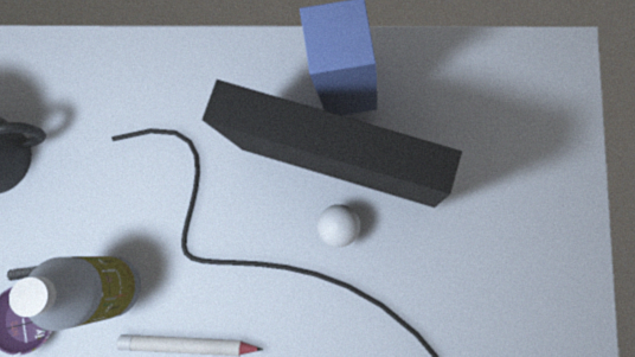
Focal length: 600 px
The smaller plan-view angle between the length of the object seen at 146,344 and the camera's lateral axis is 4°.
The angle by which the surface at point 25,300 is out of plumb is 90°.
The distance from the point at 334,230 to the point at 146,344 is 217 millimeters.
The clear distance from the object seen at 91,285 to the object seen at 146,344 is 18 millimeters.
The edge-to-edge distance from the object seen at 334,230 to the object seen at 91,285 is 190 millimeters.
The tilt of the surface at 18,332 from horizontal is 1°.
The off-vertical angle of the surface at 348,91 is 0°.
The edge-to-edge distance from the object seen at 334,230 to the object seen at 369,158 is 25 millimeters.
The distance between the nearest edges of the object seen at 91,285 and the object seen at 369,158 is 160 millimeters.
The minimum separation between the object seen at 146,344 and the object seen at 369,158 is 182 millimeters.
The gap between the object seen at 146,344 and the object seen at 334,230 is 120 millimeters.
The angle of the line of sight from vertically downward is 9°.
